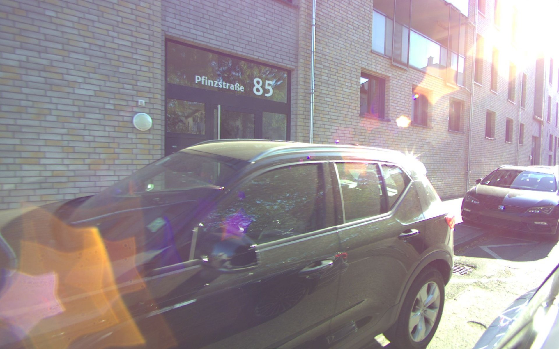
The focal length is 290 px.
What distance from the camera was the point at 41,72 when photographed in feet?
12.6

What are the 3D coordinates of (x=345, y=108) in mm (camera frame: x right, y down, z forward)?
(1802, -1558, 7443)

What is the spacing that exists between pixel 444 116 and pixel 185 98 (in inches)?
377

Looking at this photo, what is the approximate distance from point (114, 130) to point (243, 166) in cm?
365

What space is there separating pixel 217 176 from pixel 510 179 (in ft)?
30.7

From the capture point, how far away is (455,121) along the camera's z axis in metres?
12.1

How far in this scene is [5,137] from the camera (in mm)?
3693

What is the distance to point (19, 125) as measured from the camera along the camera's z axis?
12.3ft

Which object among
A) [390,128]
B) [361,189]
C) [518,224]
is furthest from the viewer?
[390,128]

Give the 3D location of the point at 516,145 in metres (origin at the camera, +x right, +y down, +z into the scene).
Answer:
(13.52, -1.40, 16.25)

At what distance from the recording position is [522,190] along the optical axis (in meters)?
6.28

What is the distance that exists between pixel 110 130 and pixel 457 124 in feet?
41.1

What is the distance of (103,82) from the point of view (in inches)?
169

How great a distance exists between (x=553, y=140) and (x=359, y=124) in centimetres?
2669

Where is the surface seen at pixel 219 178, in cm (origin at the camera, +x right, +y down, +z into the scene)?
(-30, 4, 153)

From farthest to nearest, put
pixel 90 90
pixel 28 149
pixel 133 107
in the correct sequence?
1. pixel 133 107
2. pixel 90 90
3. pixel 28 149

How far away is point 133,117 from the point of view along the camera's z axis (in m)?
4.52

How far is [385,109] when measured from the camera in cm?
870

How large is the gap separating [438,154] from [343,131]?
16.9 feet

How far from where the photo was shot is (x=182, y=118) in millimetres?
7109

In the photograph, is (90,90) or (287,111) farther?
(287,111)

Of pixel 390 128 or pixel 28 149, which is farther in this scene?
pixel 390 128
